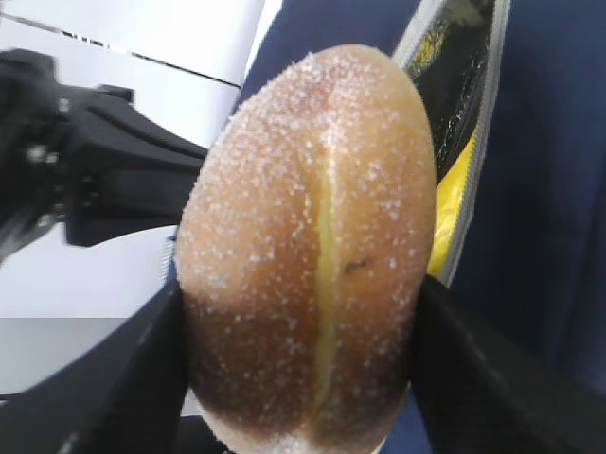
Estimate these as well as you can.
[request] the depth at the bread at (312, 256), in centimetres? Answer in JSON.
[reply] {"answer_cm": 9.9}
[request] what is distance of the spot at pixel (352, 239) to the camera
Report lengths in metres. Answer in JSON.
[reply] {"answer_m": 0.098}
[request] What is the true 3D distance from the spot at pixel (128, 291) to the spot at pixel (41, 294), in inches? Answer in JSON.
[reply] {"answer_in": 5.3}
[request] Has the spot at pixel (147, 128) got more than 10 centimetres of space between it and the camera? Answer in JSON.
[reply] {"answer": true}
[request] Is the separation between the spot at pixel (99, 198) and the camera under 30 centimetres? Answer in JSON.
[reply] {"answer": true}
